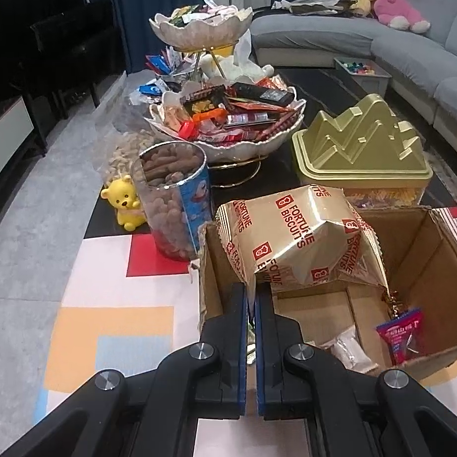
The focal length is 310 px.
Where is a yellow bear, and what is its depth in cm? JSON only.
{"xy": [120, 192], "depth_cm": 43.2}
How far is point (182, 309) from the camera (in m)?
0.373
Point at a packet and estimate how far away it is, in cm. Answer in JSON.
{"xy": [304, 236], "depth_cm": 10.7}
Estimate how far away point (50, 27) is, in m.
1.135
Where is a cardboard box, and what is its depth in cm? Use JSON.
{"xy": [431, 274], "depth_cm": 28.1}
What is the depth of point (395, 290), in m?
0.354
